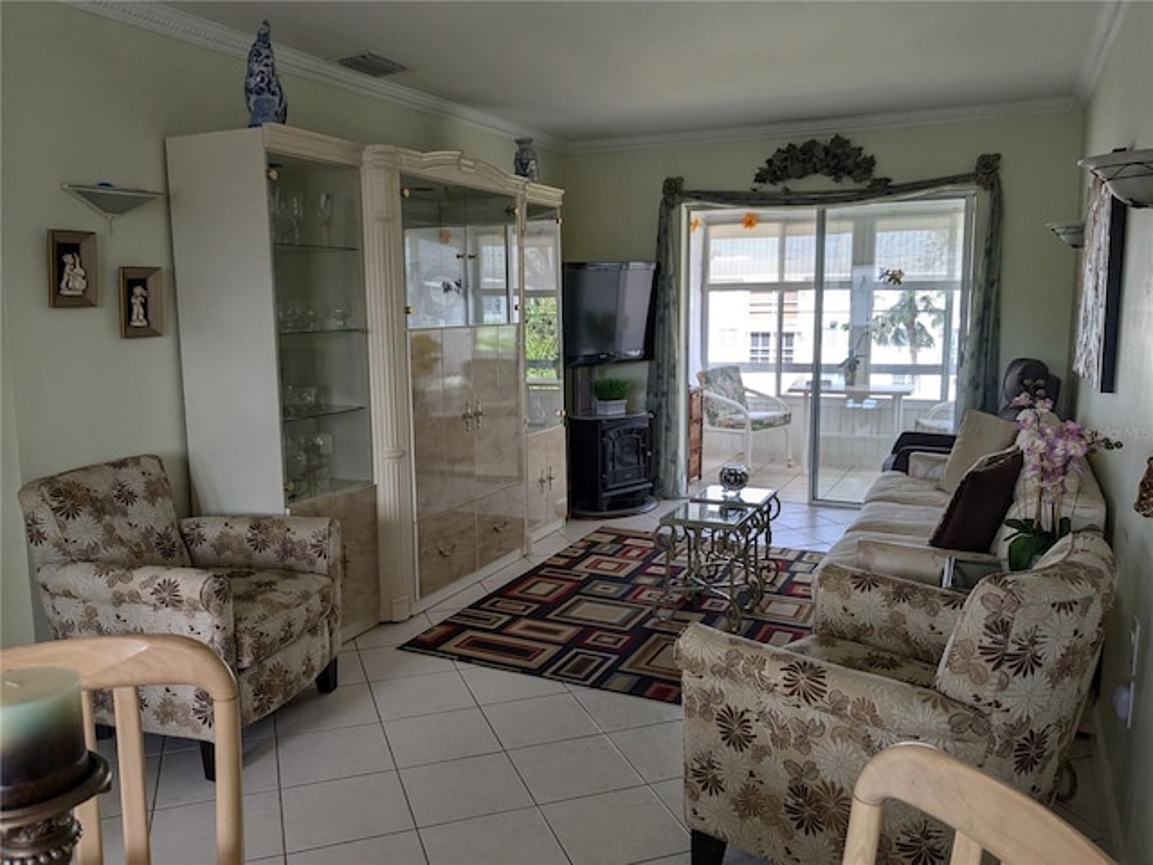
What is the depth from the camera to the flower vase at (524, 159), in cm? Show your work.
Opposite edges: (526, 137), (526, 179)
Real size parallel to the image plane ≈ 25.8 cm
Size in the image = 179 - 137 = 42 px
Focal length ≈ 880 px
Distance from the camera = focal length × real size / size in the image = 880 × 25.8 / 42 = 540.6 cm
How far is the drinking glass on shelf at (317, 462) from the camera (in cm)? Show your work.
Opposite edges: (319, 432), (319, 491)
Real size parallel to the image plane ≈ 27.0 cm
Size in the image = 491 - 432 = 59 px
Distance from the camera = focal length × real size / size in the image = 880 × 27.0 / 59 = 402.7 cm
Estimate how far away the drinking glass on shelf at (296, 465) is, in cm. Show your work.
Opposite edges: (290, 438), (293, 500)
Real size parallel to the image plane ≈ 26.8 cm
Size in the image = √((293 - 290)² + (500 - 438)²) = 62 px
Distance from the camera = focal length × real size / size in the image = 880 × 26.8 / 62 = 380.4 cm
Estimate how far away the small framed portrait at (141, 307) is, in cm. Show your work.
Opposite edges: (140, 266), (142, 338)
Real size parallel to the image plane ≈ 28.0 cm
Size in the image = √((142 - 140)² + (338 - 266)²) = 72 px
Distance from the camera = focal length × real size / size in the image = 880 × 28.0 / 72 = 342.2 cm
